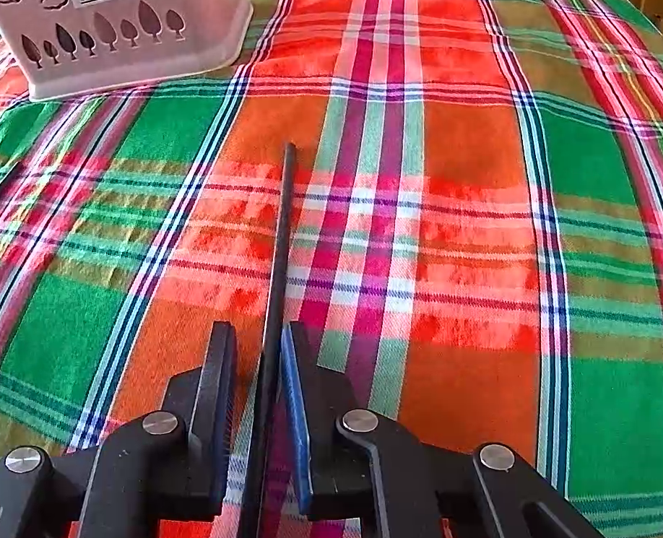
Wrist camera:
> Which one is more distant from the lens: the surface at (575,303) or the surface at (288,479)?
The surface at (575,303).
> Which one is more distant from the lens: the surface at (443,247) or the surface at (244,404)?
The surface at (443,247).
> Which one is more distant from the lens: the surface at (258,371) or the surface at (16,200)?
The surface at (16,200).
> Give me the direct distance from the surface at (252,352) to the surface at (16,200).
5.7 inches
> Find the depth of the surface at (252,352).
Its depth is about 5.1 inches.
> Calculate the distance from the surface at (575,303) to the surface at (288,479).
Roughly 4.0 inches in a straight line.
